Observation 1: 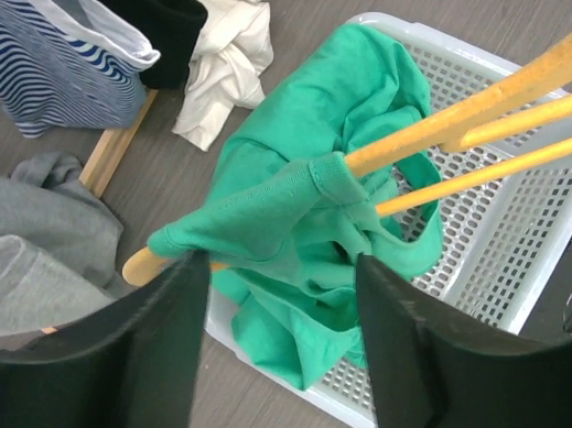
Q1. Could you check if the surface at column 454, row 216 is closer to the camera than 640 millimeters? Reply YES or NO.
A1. YES

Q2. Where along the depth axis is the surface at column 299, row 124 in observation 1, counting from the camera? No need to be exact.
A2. 389 millimeters

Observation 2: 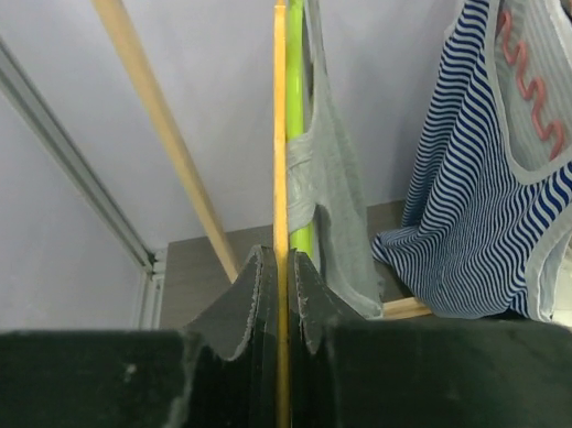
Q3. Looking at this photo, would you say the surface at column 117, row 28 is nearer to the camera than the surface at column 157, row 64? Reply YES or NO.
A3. YES

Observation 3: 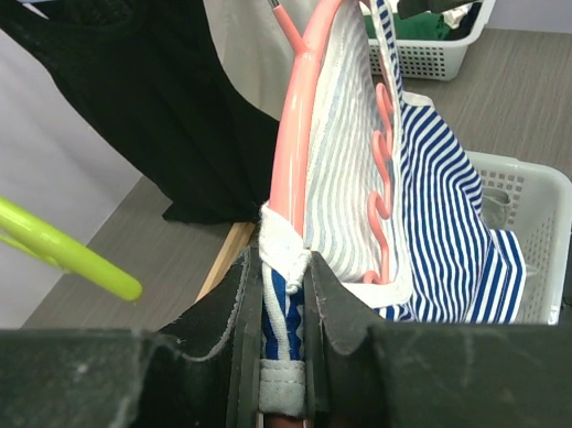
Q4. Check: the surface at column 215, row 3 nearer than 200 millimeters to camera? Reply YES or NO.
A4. NO

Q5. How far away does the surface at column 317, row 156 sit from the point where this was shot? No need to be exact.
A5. 190 millimeters

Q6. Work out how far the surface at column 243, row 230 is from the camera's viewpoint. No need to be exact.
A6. 653 millimeters

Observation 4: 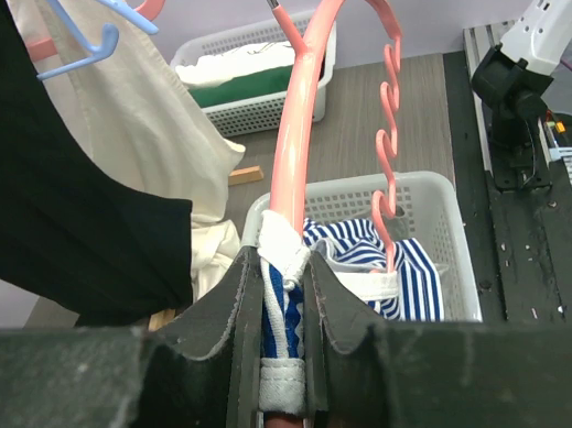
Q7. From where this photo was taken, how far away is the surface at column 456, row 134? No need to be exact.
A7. 699 millimeters

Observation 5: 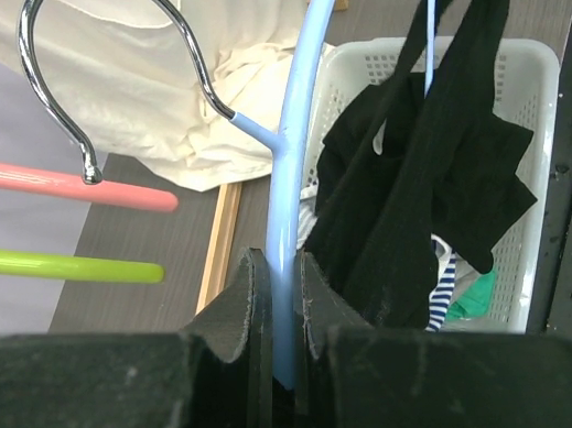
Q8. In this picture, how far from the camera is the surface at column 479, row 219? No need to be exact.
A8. 407 millimeters

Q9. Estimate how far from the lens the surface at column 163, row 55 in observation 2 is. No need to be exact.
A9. 582 millimeters

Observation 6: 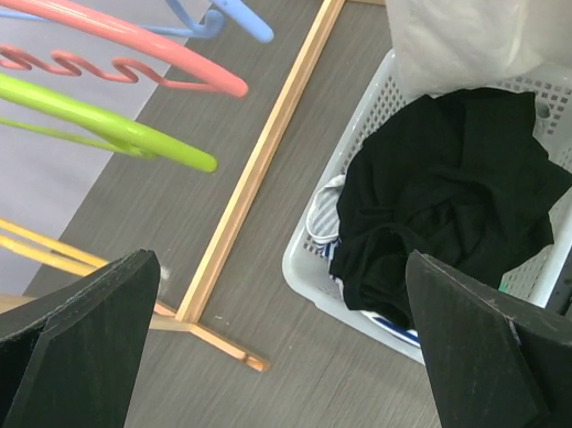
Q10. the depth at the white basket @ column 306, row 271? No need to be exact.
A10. 519 millimeters

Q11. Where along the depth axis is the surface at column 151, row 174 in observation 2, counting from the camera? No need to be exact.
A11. 740 millimeters

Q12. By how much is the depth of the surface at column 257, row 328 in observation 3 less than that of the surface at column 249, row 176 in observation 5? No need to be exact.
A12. 541 millimeters

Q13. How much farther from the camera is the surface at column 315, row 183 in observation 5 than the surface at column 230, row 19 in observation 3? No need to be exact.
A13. 79 millimeters

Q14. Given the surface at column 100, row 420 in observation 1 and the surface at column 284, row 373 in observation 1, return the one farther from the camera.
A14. the surface at column 284, row 373 in observation 1

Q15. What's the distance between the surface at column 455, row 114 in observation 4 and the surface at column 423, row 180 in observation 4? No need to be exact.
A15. 263 millimeters

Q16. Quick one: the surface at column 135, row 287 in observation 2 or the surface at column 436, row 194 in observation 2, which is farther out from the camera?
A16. the surface at column 135, row 287 in observation 2

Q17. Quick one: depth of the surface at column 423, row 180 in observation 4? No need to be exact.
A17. 529 millimeters

